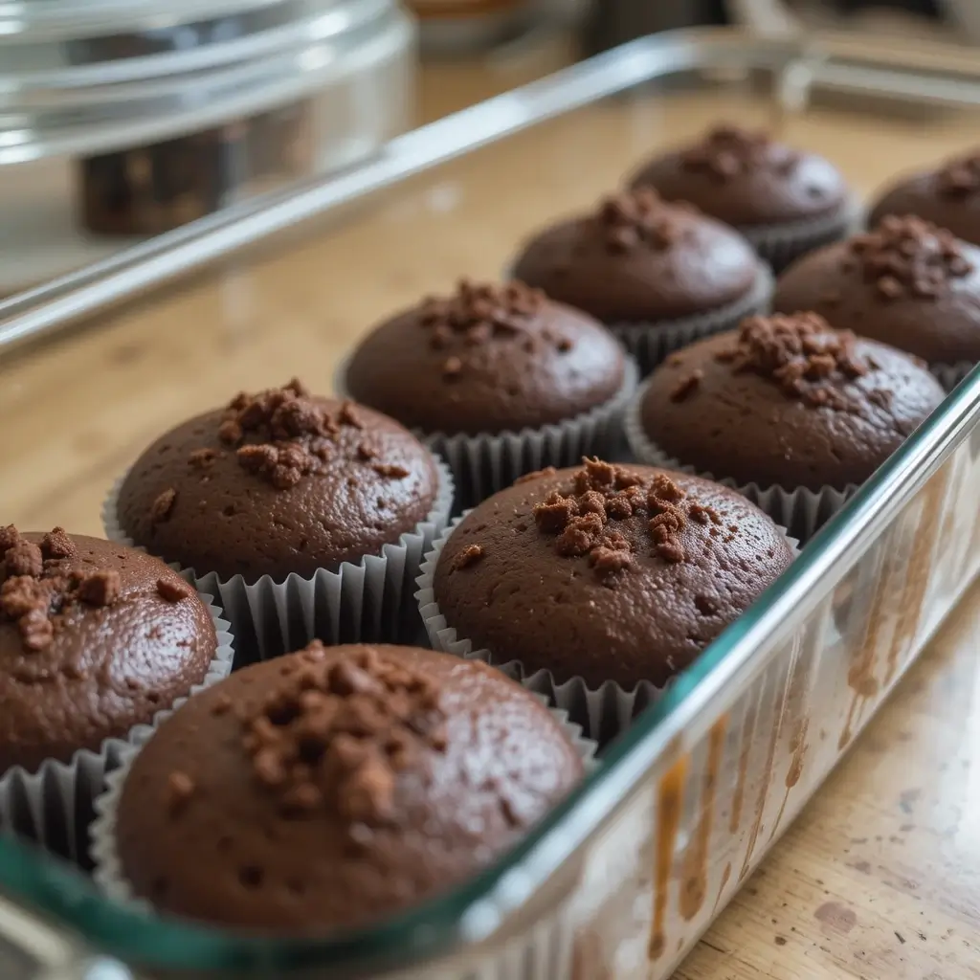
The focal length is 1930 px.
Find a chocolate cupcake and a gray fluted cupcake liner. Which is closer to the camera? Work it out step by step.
Chocolate cupcake: pixel (332, 788), depth: about 24.8 cm
Gray fluted cupcake liner: pixel (117, 781), depth: about 27.4 cm
Compare the depths: 24.8 < 27.4
Answer: chocolate cupcake
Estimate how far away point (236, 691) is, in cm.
27.5
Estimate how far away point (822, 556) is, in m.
0.262
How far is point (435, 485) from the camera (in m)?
0.359
